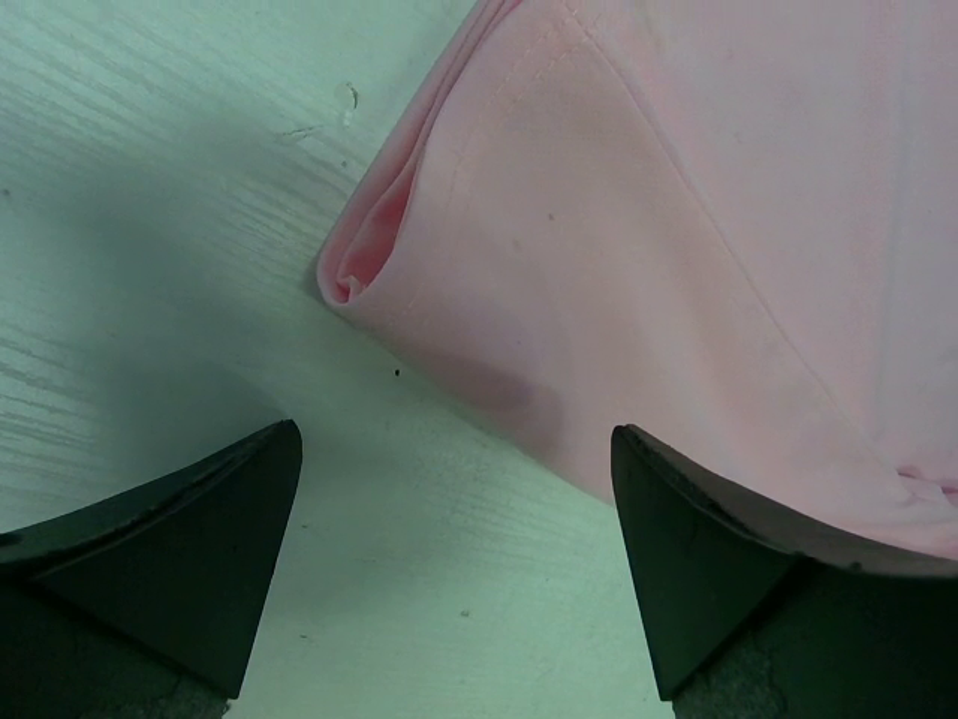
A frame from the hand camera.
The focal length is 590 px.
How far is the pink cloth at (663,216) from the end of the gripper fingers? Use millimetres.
That's about 97 mm.

